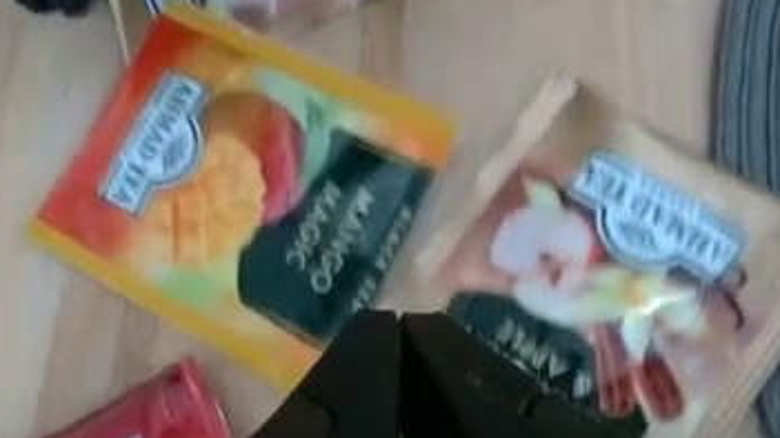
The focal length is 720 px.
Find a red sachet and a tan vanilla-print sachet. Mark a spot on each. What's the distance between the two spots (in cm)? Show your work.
Red sachet: pixel (156, 434), depth ≈ 14.5 cm
Tan vanilla-print sachet: pixel (621, 265), depth ≈ 14.4 cm
Offset across the image ≈ 10.0 cm
Depth offset = 14.5 - 14.4 = 0.1 cm
Straight-line distance = √(offset across the image² + depth offset²) = √(10.0² + 0.1²) = 10.0 cm
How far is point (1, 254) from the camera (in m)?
0.164
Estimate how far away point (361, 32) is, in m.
0.167
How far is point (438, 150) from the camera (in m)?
0.156
